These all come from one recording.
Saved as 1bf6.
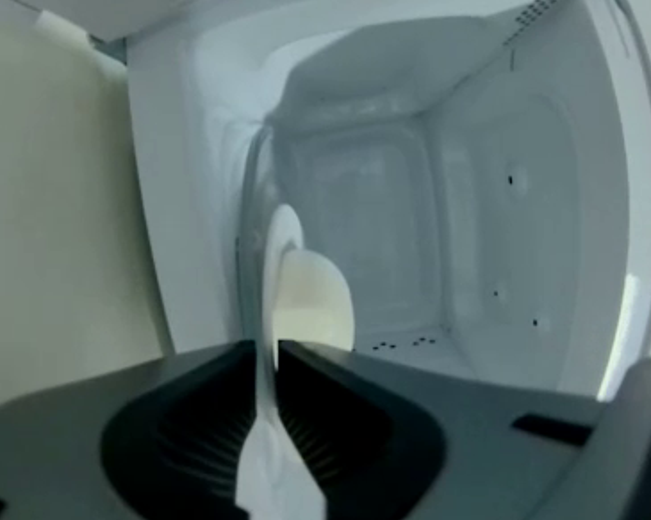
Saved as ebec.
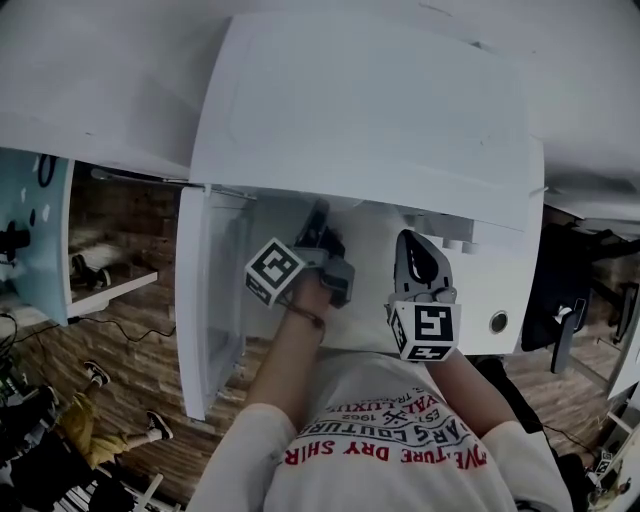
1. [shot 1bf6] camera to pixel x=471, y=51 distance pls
0.141 metres
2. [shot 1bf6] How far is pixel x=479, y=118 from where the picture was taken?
0.205 metres
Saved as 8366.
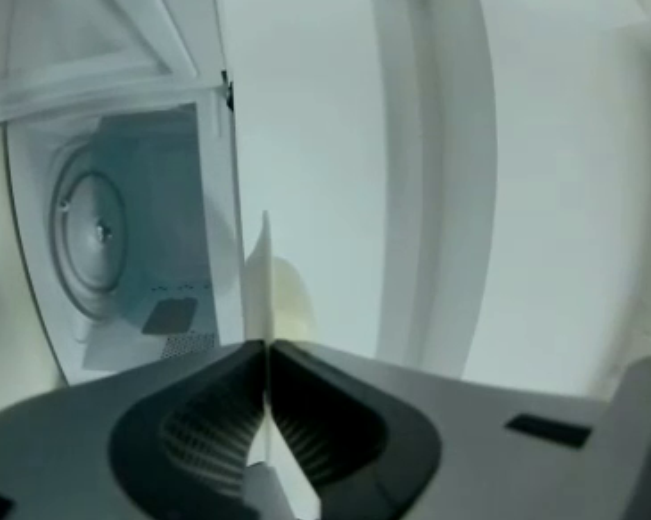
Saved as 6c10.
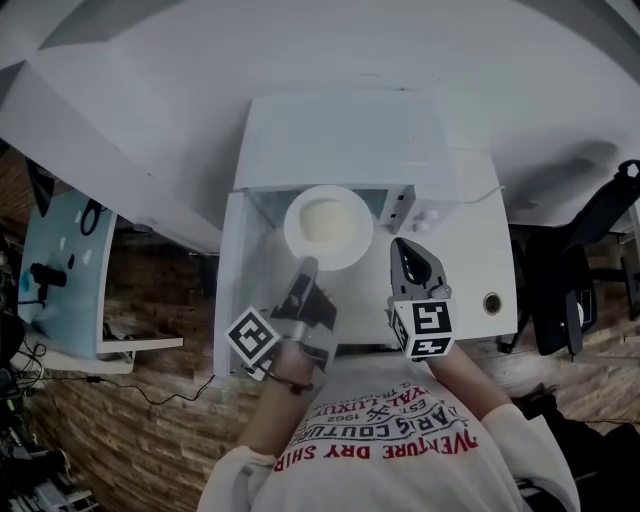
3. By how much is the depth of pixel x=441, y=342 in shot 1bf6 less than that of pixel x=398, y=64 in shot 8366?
0.161 metres
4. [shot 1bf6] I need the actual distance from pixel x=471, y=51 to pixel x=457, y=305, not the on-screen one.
0.258 metres
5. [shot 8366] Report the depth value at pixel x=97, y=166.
0.267 metres
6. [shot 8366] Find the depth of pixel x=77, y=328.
0.239 metres
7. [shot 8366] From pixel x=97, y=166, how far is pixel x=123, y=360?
0.259 metres
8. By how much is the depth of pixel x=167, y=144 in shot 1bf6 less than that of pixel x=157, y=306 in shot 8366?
0.282 metres
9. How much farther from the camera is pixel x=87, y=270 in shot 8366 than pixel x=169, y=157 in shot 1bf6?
0.172 metres
